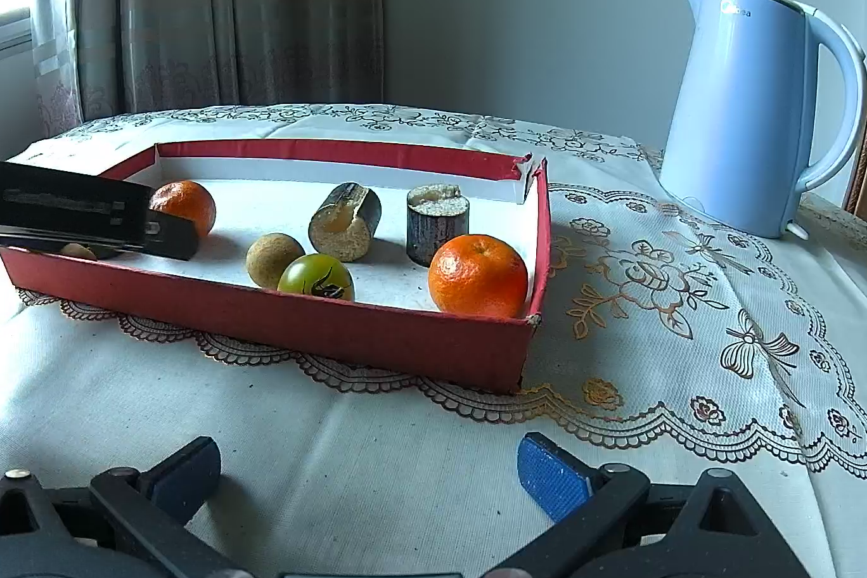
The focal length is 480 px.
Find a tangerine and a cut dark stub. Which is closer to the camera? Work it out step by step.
Tangerine: at (477, 274), depth: about 18.8 cm
Cut dark stub: at (438, 208), depth: about 24.0 cm
Compare the depths: 18.8 < 24.0
Closer: tangerine
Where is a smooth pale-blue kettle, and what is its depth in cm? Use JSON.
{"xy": [738, 145], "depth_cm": 29.4}
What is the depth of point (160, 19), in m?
0.711
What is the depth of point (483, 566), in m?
0.124
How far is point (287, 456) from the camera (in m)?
0.157
